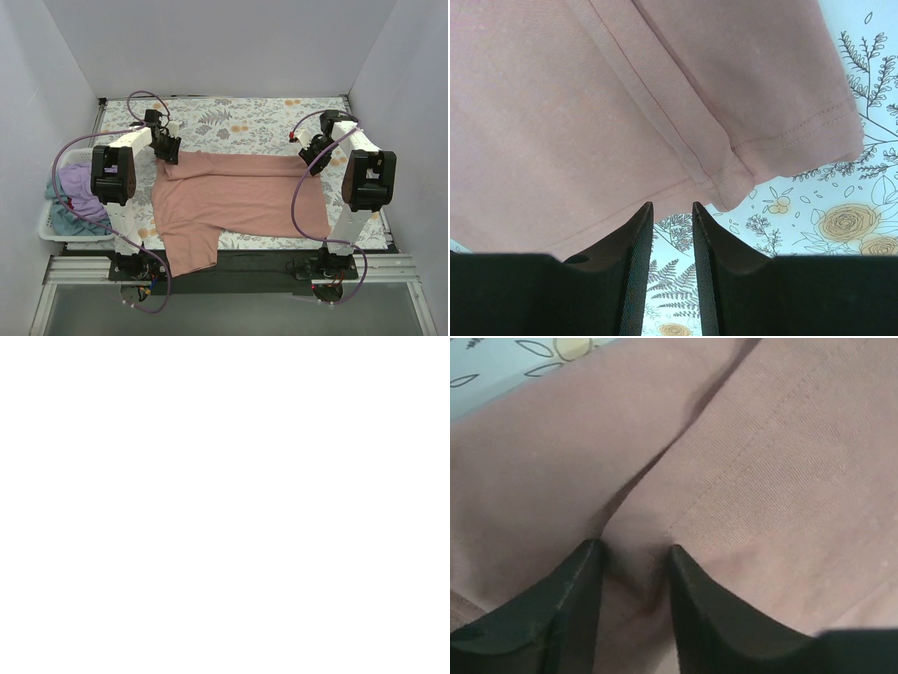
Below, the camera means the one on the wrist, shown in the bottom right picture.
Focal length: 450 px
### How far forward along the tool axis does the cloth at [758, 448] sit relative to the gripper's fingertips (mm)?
16

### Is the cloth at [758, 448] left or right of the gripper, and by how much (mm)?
right by 38

